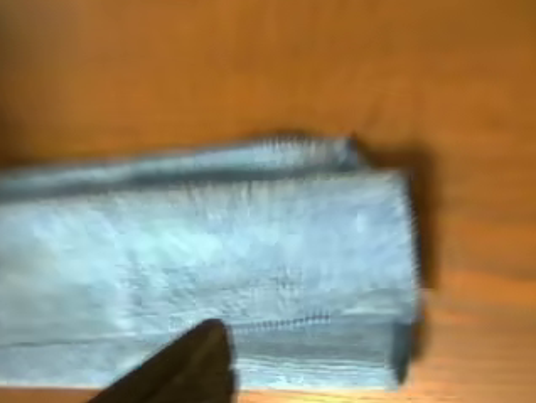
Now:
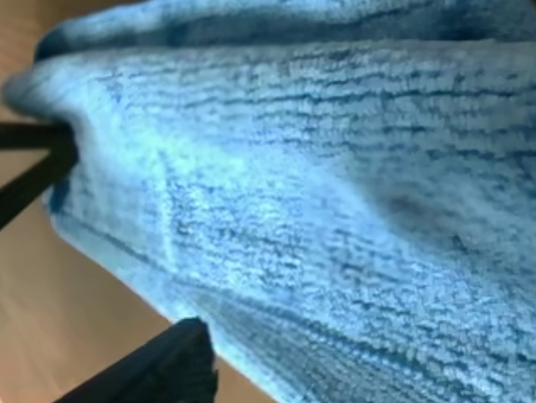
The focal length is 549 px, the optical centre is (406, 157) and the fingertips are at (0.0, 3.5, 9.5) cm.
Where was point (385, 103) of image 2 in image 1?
[330, 194]
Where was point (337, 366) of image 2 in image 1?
[278, 338]
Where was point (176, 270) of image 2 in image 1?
[133, 333]
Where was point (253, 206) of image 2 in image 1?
[213, 272]
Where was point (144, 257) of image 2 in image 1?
[81, 340]
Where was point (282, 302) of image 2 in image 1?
[237, 320]
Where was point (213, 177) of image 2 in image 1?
[182, 262]
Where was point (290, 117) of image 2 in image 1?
[277, 209]
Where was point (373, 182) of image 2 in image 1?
[311, 232]
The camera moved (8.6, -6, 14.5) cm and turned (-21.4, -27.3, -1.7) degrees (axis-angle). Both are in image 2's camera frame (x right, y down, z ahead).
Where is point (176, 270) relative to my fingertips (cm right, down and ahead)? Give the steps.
Same point in image 1: (133, 333)
Lens distortion: small
With the camera's turn undone = (133, 333) rotated by (21.4, 27.3, 1.7) degrees = (420, 109)
Shift in x = 420 − 176 = 244 px
Pixels from centre = 420 − 406 = 14 px
Depth = (focal length × move right − pixels from centre × move ahead) ÷ shift = (549 × 8.6 − 14 × 14.5) ÷ 244 = (4721.4 − 203) ÷ 244 = 4518.4 ÷ 244 = 18.5 cm
Right of the camera = (x − centre x) × depth ÷ focal length = (176 − 406) × 18.5 ÷ 549 = -7.8 cm
Down from the camera = (y − centre y) × depth ÷ focal length = (270 − 157) × 18.5 ÷ 549 = 3.8 cm
From the fingertips = (right, down, depth) − fingertips = (-7.8, 3.8, 18.5) − (0.0, 3.5, 9.5) = (-7.8, 0.3, 9.0) cm
Would closing now pinch that exact spot? no
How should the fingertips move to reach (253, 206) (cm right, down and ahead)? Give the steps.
Same point in image 1: (213, 272)
Lens distortion: small
With the camera's turn undone = (213, 272) rotated by (21.4, 27.3, 1.7) degrees = (486, 58)
Shift in x = 486 − 253 = 233 px
Pixels from centre = 486 − 406 = 80 px
Depth = (focal length × move right − pixels from centre × move ahead) ÷ shift = (549 × 8.6 − 80 × 14.5) ÷ 233 = (4721.4 − 1160) ÷ 233 = 3561.4 ÷ 233 = 15.3 cm
Right of the camera = (x − centre x) × depth ÷ focal length = (253 − 406) × 15.3 ÷ 549 = -4.3 cm
Down from the camera = (y − centre y) × depth ÷ focal length = (206 − 157) × 15.3 ÷ 549 = 1.4 cm
From the fingertips = (right, down, depth) − fingertips = (-4.3, 1.4, 15.3) − (0.0, 3.5, 9.5) = (-4.3, -2.1, 5.8) cm
Would closing now pinch that exact spot? no
